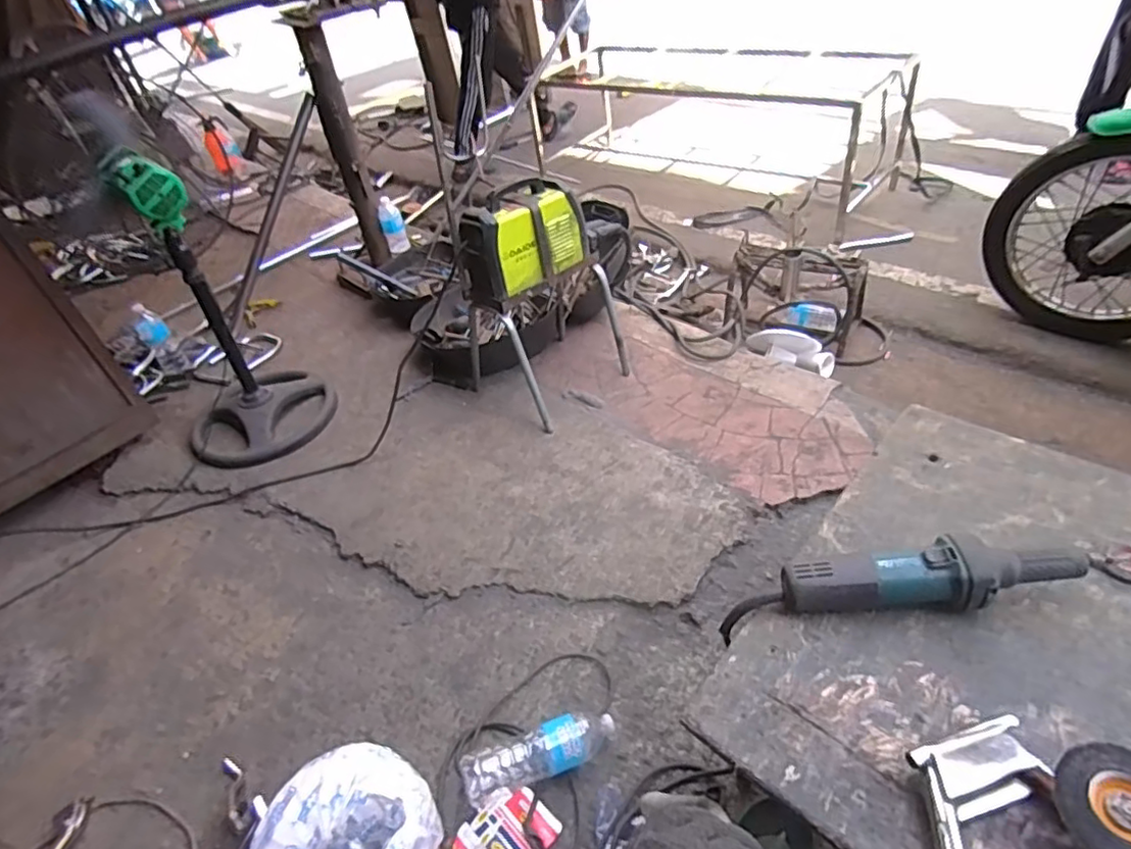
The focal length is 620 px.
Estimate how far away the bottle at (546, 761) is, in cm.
101.7
